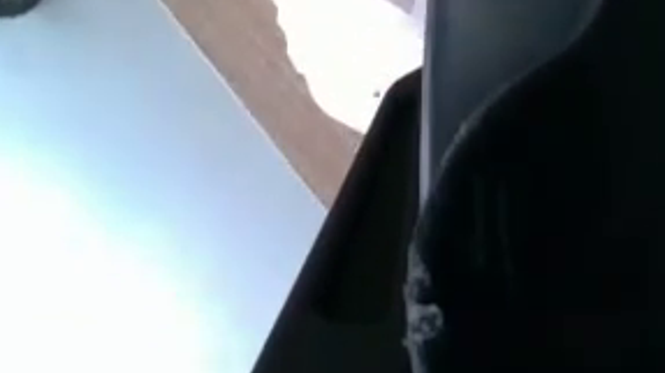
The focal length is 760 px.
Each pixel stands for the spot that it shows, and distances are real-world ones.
- need distance pixel (119, 174) to pixel (137, 19)
- About 0.30 meters
- Pixel (10, 126) — depth?
- About 1.75 meters
- Distance, pixel (72, 272) to pixel (68, 205)?
- About 0.13 meters
- Give me the depth of pixel (68, 205).
- About 1.61 meters
- Tell me the distance between the camera and pixel (72, 272).
- About 1.58 meters
- Is the camera more than 0.44 meters away from pixel (304, 68)? Reply YES or NO.
- NO
- I'd like the distance from the camera to pixel (137, 19).
- About 1.52 meters
- What's the range from the camera to pixel (119, 174)?
- About 1.53 meters
